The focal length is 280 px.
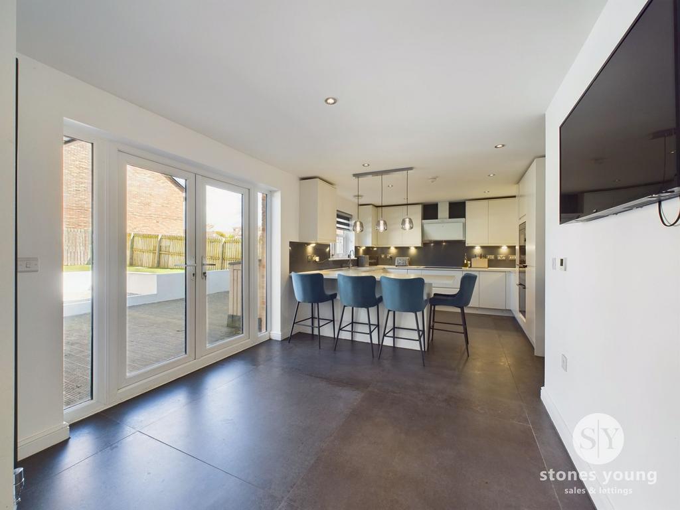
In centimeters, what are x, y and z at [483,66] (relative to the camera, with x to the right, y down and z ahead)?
(91, -121, 180)

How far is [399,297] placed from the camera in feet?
10.5

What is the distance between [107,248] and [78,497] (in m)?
1.63

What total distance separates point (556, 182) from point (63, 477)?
3.68 metres

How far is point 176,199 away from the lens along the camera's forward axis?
288 centimetres

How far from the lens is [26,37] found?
5.13ft

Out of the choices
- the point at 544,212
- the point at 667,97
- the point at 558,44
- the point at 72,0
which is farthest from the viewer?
the point at 544,212

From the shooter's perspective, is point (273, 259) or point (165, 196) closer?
point (165, 196)

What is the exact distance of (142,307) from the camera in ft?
8.48

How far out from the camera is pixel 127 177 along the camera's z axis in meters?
2.45

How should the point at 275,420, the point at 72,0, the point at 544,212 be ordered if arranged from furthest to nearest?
the point at 544,212 → the point at 275,420 → the point at 72,0

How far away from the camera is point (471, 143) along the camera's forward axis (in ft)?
10.1

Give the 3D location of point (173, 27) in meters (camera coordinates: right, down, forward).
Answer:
(-0.88, -1.21, 1.49)

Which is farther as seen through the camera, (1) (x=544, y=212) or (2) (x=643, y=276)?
(1) (x=544, y=212)

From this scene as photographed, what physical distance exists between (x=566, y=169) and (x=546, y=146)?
2.45 feet

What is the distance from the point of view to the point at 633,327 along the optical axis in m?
1.15

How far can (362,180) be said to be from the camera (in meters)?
4.72

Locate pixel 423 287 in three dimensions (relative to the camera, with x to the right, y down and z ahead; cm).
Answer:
(93, 37, 314)

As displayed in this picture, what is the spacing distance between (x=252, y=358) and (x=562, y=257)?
323cm

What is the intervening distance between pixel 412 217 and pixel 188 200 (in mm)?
4992

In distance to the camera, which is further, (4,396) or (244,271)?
(244,271)

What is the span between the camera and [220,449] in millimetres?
1810

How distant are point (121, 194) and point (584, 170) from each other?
3254 mm
